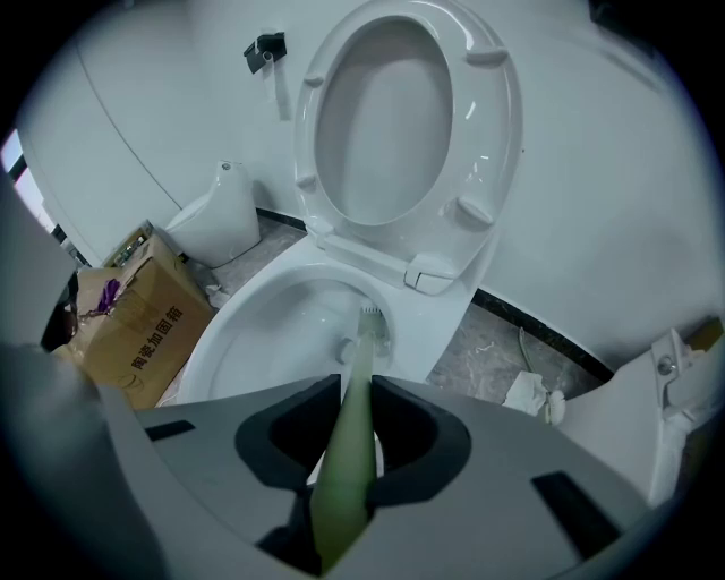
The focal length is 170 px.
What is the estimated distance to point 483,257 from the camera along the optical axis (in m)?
0.218

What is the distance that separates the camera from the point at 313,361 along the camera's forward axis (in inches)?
16.95

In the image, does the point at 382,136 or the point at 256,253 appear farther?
the point at 256,253

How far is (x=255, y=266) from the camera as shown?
100.6 centimetres

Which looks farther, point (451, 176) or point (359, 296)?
point (359, 296)

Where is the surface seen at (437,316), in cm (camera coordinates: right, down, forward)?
(12.0, 3.5, 24.4)

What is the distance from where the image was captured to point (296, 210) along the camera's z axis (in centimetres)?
108.0

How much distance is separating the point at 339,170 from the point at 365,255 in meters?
0.165

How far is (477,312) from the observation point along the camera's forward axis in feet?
2.167

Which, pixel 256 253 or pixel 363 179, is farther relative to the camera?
pixel 256 253

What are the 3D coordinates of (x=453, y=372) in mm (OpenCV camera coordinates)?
(337, 279, 530)

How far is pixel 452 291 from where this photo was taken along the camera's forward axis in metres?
0.265

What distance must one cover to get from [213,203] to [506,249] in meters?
1.440

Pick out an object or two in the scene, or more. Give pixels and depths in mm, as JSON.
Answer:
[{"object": "bowl", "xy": [255, 329], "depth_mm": 326}, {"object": "toilet brush", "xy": [363, 354], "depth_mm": 147}]

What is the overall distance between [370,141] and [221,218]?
1.084 metres

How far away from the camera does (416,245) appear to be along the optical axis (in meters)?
0.239

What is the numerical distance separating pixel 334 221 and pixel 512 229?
537 millimetres

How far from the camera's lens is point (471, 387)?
488 millimetres
